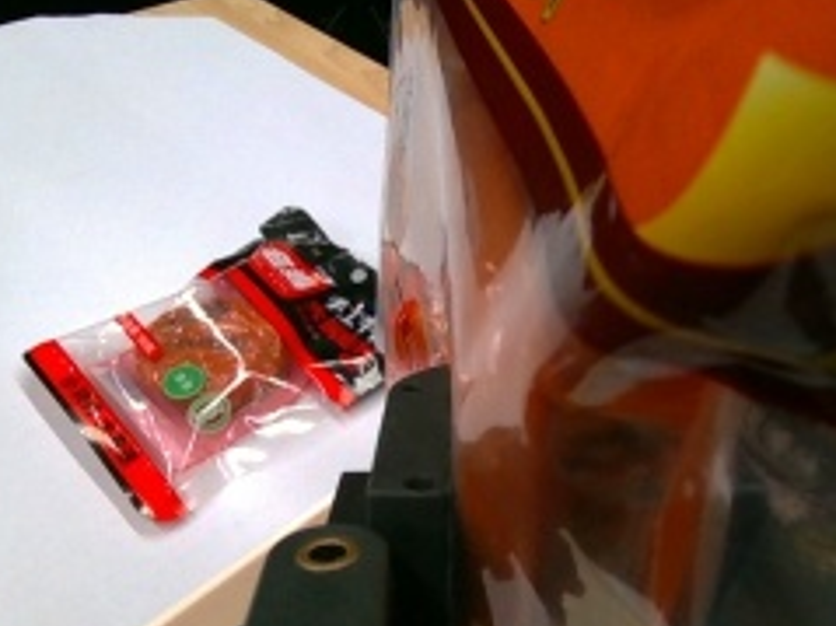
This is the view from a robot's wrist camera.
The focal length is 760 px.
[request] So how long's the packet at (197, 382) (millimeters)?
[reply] 152
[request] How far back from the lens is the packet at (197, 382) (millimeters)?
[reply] 314
